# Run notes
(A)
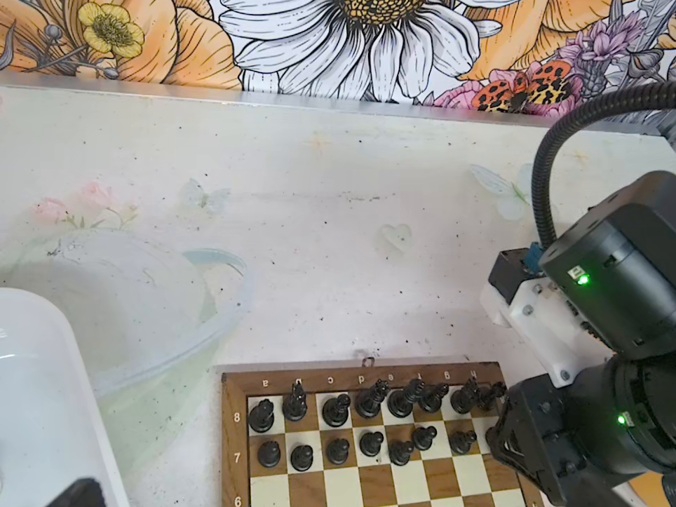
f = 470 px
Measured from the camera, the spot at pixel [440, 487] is 354 millimetres away.
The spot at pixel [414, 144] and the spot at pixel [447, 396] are 295 millimetres apart.
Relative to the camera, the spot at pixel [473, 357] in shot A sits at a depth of 439 millimetres.
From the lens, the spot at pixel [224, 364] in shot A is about 376 millimetres away.
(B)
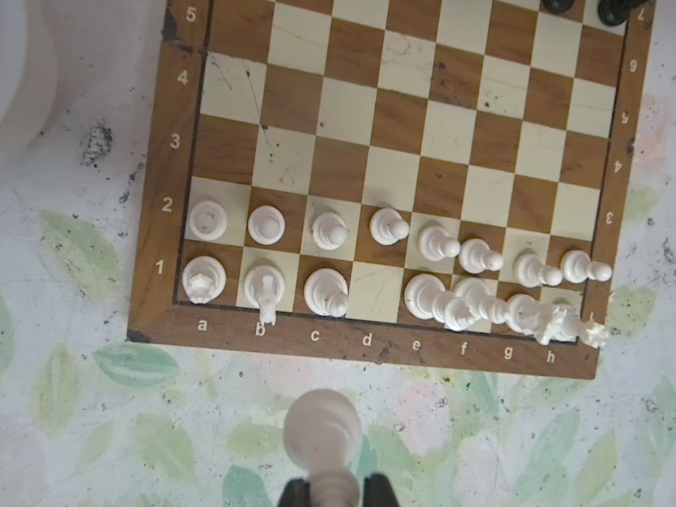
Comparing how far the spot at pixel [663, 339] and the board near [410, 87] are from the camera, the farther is the spot at pixel [663, 339].
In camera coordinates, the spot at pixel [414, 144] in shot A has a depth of 574 millimetres.
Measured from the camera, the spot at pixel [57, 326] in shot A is 293 millimetres away.
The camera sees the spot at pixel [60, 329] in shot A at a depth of 292 millimetres.
